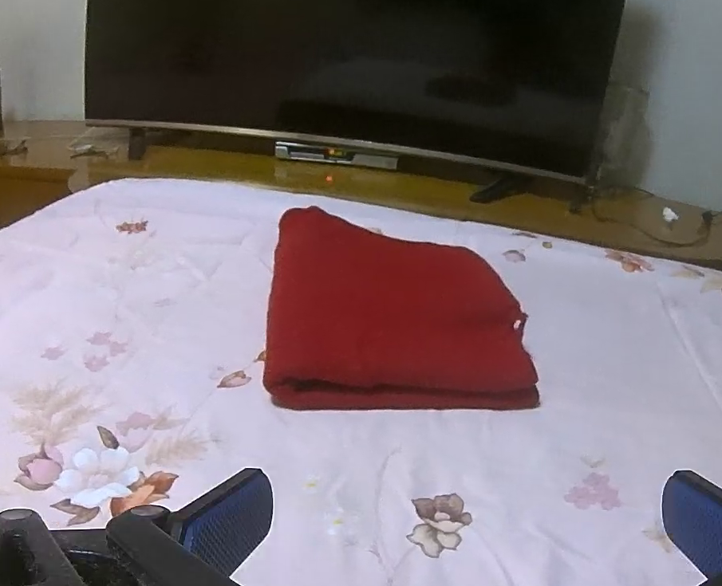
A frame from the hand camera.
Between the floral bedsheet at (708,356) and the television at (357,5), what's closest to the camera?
the floral bedsheet

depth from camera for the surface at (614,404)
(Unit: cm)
48.4cm

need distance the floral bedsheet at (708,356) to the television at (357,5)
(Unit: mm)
948mm

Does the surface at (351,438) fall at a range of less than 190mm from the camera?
no

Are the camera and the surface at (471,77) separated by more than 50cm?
yes

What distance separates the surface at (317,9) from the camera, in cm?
114.6cm

